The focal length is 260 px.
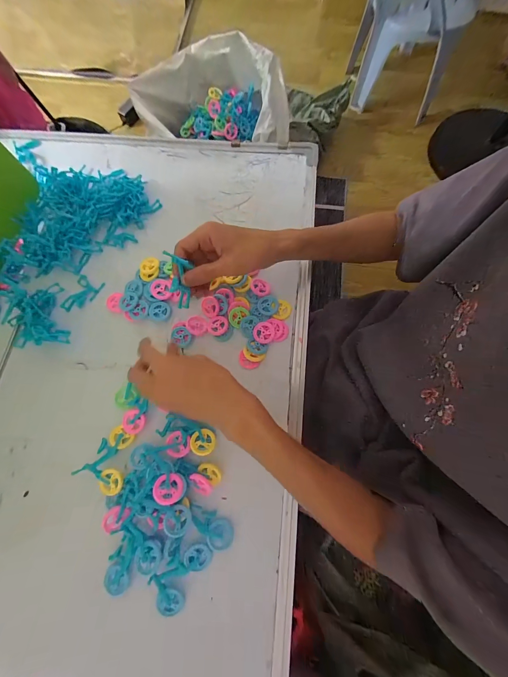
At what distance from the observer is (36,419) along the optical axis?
1.131ft

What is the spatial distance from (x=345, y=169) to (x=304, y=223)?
830 millimetres

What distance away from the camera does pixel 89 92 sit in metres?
1.159

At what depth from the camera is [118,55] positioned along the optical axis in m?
1.240

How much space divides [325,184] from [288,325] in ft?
3.040

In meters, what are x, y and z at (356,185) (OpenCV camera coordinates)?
(0.401, -0.600, 1.036)

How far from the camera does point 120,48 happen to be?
48.36 inches

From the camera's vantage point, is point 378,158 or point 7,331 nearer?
point 7,331

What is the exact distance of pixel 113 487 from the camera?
304 millimetres

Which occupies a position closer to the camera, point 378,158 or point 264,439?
point 264,439

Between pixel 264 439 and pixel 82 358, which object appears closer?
pixel 264 439

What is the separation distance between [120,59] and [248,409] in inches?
71.30

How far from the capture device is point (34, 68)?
1.212 meters

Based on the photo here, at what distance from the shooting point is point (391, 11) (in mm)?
863

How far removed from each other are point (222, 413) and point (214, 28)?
1.927 meters

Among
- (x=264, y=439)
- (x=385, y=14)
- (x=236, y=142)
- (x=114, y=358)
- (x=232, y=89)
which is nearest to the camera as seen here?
(x=264, y=439)

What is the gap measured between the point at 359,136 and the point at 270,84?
67.3 centimetres

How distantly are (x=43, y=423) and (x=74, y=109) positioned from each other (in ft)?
5.091

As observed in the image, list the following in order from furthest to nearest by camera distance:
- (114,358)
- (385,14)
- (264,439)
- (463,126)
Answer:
(463,126), (385,14), (114,358), (264,439)

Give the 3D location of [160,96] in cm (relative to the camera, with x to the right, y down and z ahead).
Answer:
(-20.8, -54.2, 59.1)

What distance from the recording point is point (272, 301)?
0.374 metres

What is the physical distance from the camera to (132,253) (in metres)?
0.418

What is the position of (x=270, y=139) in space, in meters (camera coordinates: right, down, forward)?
(0.035, -0.417, 0.552)
